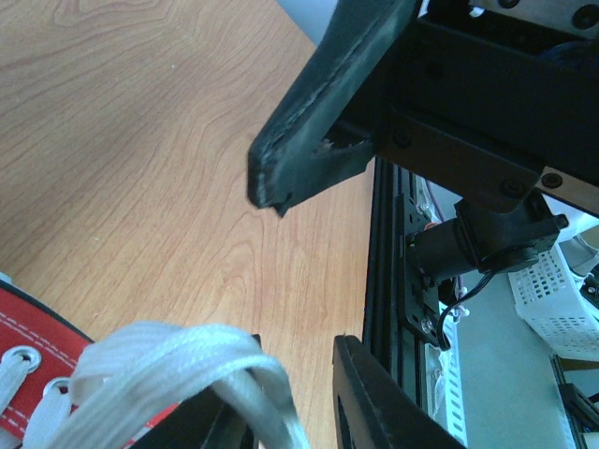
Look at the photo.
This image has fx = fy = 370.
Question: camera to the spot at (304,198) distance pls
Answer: Around 8.9 centimeters.

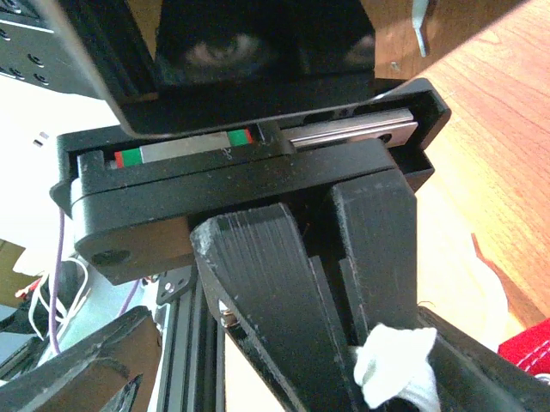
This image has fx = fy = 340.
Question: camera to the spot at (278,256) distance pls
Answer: Around 6.4 centimeters.

